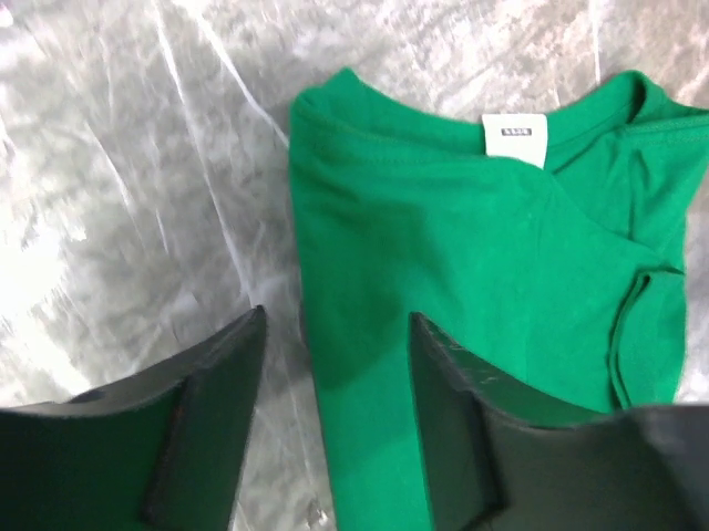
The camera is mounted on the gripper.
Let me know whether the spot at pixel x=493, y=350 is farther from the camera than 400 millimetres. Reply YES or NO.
NO
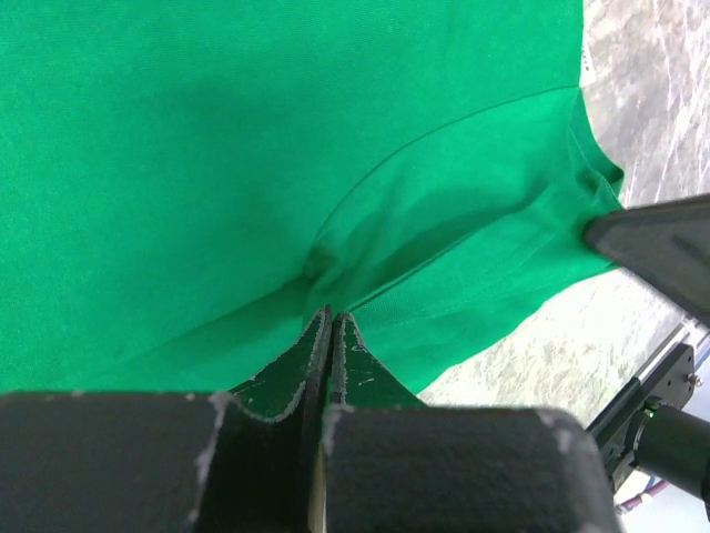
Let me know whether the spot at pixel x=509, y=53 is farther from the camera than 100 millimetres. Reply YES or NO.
YES
